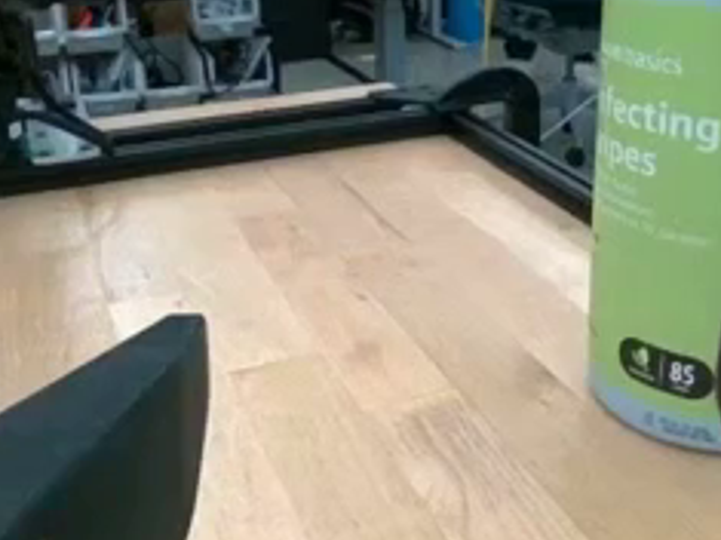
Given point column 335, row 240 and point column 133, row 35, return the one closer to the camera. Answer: Point column 335, row 240
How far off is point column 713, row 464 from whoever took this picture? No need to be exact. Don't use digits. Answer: Forty-one centimetres
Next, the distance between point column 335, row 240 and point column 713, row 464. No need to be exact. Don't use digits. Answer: Twenty-nine centimetres
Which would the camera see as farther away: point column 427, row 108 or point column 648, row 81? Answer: Point column 427, row 108
